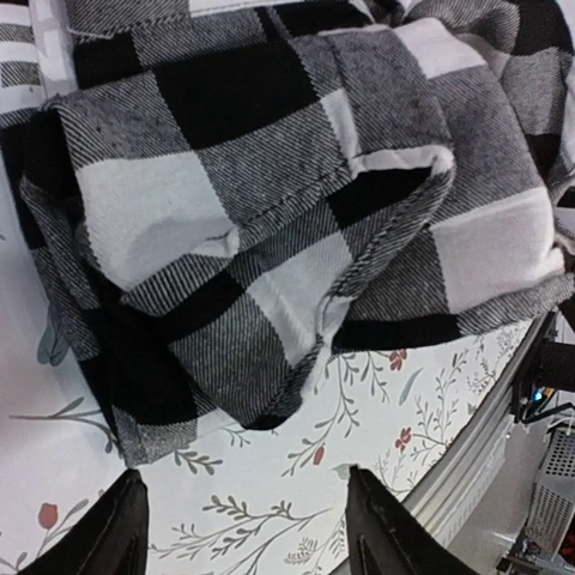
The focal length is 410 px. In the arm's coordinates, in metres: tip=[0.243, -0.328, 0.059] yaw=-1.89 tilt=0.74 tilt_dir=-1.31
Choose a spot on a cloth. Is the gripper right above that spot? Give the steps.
Cloth: pixel (243, 156)
Where the gripper would land: (173, 434)
Offset right in the picture ~ 0.002 m
Offset up in the picture ~ 0.081 m
Picture right, in the arm's axes = (cos(yaw), sin(yaw)) = (cos(-1.89), sin(-1.89)) = (-0.314, -0.949)
Picture up, in the arm's axes = (-sin(yaw), cos(yaw)) = (0.949, -0.314)
Move = offset right * picture right + offset up * picture up = 0.002 * (-0.314, -0.949) + 0.081 * (0.949, -0.314) = (0.076, -0.027) m
Goal = tip + move = (0.243, -0.328) + (0.076, -0.027) = (0.319, -0.355) m
Length of the move = sqrt(0.076**2 + (-0.027)**2) = 0.081 m
Lined up (within 0.02 m)? 0.081 >= 0.02, so no
